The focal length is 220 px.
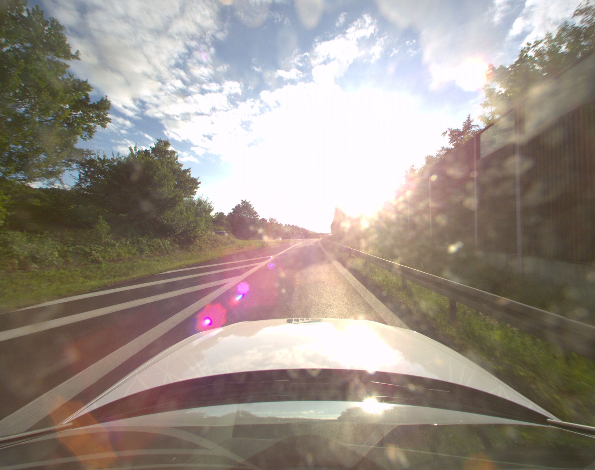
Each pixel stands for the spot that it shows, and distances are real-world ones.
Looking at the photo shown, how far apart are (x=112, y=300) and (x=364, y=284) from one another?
6.47m

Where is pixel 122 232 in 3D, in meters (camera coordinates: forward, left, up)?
(13.48, 10.84, 0.10)

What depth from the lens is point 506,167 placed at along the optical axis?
6444 millimetres

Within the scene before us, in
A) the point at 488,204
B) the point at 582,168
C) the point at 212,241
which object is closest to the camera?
the point at 582,168

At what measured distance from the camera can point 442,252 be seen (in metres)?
9.27

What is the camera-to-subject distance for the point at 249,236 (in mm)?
42121

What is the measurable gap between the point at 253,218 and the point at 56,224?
3135cm

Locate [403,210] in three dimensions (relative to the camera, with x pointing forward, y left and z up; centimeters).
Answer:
(1732, -793, 178)

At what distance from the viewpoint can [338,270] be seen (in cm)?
933

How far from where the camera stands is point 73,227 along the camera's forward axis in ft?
36.6

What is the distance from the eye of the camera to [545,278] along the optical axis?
5037 millimetres

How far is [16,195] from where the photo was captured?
820 cm

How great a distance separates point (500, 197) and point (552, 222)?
188 cm

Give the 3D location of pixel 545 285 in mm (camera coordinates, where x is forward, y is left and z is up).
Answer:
(4742, -5199, -1096)

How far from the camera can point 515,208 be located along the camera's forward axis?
20.3 ft

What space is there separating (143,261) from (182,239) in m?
6.12

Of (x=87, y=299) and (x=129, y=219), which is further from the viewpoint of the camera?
(x=129, y=219)

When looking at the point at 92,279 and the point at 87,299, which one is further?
the point at 92,279

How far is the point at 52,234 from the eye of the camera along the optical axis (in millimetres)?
9551

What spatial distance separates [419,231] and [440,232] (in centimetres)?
303

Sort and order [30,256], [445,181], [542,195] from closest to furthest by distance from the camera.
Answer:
1. [542,195]
2. [30,256]
3. [445,181]

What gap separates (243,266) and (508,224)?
996 centimetres
